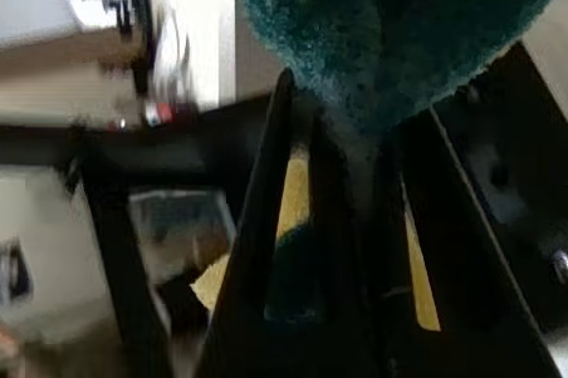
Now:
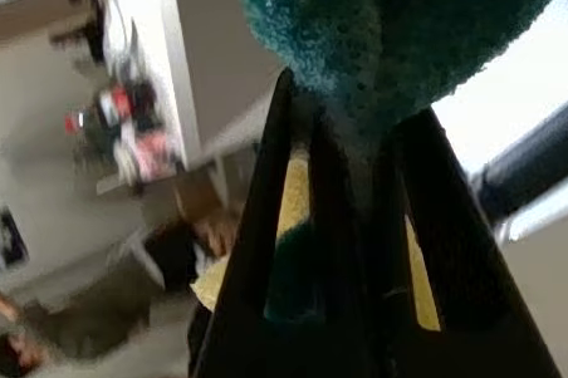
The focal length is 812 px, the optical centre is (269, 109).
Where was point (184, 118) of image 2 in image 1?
hidden
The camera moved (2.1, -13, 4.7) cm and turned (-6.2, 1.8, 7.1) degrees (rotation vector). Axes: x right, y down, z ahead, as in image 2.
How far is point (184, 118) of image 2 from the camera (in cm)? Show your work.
In image 1: hidden, so can't triangulate
Depth by eye ~ 162.8 cm
